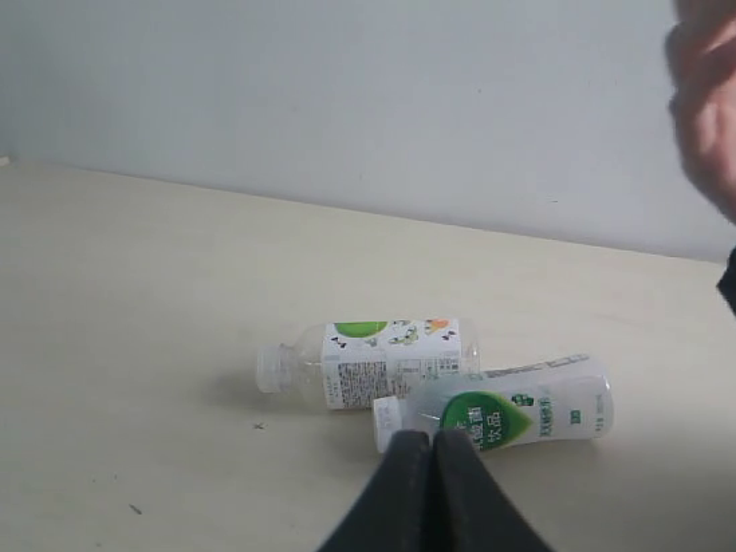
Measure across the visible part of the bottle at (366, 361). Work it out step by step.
Real span ≈ 7.0 cm
Edge pixels: (365, 322), (369, 407)
Span in the image = √((369 − 365)² + (407 − 322)²) = 85 px
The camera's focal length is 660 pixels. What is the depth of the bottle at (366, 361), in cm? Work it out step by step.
Depth = focal length × real span / span in the image = 660 × 7.0 / 85 = 54.4 cm
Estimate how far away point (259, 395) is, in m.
0.579
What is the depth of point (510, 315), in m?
0.672
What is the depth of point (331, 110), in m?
0.807
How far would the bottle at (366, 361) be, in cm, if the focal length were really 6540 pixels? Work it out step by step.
Depth = focal length × real span / span in the image = 6540 × 7.0 / 85 = 538.6 cm
